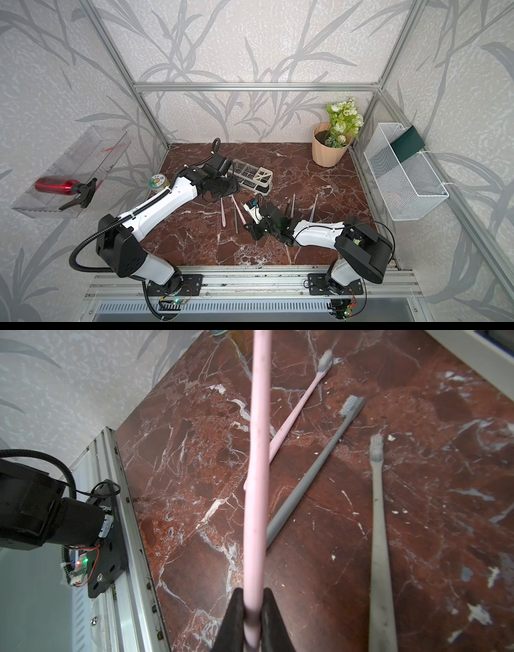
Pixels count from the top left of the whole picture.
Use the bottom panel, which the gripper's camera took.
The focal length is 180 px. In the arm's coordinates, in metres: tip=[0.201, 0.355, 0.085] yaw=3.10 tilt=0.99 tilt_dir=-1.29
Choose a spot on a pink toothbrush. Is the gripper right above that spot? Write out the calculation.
Pink toothbrush: pixel (257, 469)
Going straight down, the gripper lands at: (290, 592)
Offset right in the picture ≈ 0.022 m, ignoring height (the point only appears left of the landing spot because of the viewpoint)
Offset up in the picture ≈ 0.043 m
Picture right, in the arm's axes = (cos(yaw), sin(yaw)) = (cos(3.10), sin(3.10)) = (-0.999, 0.042)
Picture up, in the arm's axes = (-sin(yaw), cos(yaw)) = (-0.042, -0.999)
Move = offset right × picture right + offset up × picture up = 0.022 × (-0.999, 0.042) + 0.043 × (-0.042, -0.999) = (-0.024, -0.042) m
Target = tip + move = (0.201, 0.355) + (-0.024, -0.042) = (0.177, 0.313) m
Distance to move = √((-0.024)² + (-0.042)²) = 0.048 m
Lined up (within 0.02 m)? 0.048 ≥ 0.02, so no
